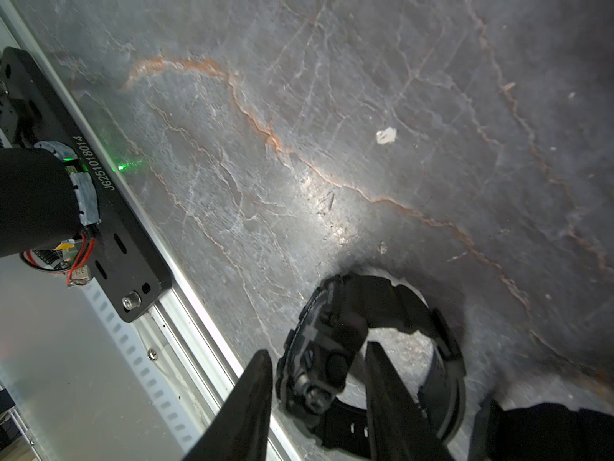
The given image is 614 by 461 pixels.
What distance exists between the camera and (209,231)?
162 millimetres

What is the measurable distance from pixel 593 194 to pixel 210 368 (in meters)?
0.23

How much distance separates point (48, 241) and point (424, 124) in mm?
229

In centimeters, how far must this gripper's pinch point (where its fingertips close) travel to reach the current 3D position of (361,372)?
5.7

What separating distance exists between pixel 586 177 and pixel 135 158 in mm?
228

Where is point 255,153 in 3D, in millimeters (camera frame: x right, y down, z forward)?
(-27, -38, 135)

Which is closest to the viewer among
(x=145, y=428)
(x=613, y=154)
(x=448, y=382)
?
(x=613, y=154)

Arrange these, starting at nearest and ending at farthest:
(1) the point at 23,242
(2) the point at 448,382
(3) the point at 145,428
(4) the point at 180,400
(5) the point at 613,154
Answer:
(5) the point at 613,154 → (2) the point at 448,382 → (1) the point at 23,242 → (4) the point at 180,400 → (3) the point at 145,428

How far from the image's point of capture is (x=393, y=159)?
0.11 m

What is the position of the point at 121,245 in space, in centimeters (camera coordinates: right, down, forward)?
(-13.2, 1.0, 18.8)

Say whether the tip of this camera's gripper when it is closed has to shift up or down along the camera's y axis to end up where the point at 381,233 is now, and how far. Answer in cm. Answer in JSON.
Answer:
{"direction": "up", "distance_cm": 4.7}

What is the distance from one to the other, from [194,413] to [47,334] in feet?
0.74

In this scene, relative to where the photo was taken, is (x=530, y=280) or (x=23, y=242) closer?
(x=530, y=280)

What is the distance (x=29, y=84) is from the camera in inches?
7.20

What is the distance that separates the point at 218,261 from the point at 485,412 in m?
0.15

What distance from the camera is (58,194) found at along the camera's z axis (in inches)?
6.50

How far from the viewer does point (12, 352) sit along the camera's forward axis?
372 millimetres

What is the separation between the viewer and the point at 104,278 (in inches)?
8.17

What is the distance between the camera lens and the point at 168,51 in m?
0.14

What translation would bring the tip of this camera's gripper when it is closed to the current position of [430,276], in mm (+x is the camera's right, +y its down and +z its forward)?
(51, -29, 17)

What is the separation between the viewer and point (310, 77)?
11.3 centimetres

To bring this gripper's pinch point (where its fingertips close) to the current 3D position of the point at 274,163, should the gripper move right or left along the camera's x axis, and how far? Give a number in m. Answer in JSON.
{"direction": "left", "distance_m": 0.020}

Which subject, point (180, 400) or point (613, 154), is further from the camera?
point (180, 400)

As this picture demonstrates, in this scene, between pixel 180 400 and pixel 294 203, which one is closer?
pixel 294 203

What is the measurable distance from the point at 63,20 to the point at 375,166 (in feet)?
0.73

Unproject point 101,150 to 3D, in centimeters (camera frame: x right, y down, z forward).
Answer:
(-14.4, -5.3, 18.4)

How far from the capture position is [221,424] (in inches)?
2.69
